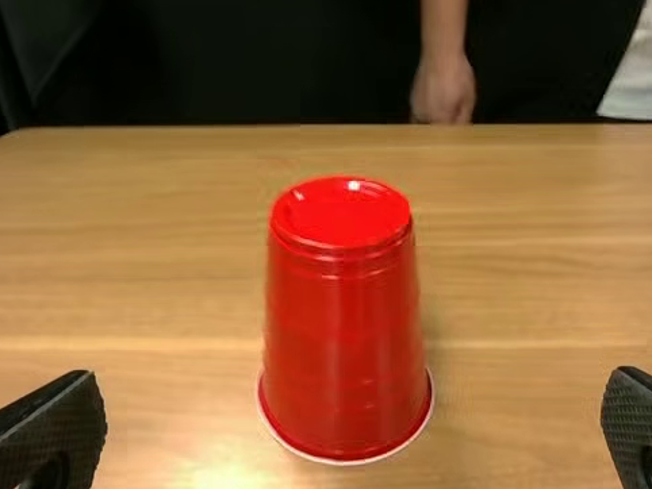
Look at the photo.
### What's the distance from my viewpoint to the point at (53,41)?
roughly 62.3 centimeters

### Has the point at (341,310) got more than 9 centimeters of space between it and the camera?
yep

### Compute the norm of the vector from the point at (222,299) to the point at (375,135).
roughly 29.9 centimeters

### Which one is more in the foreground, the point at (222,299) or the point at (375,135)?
the point at (222,299)

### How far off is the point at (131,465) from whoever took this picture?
roughly 26.0 centimeters

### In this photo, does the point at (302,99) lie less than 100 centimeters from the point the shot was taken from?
yep

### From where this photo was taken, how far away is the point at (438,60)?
roughly 60.0 centimeters

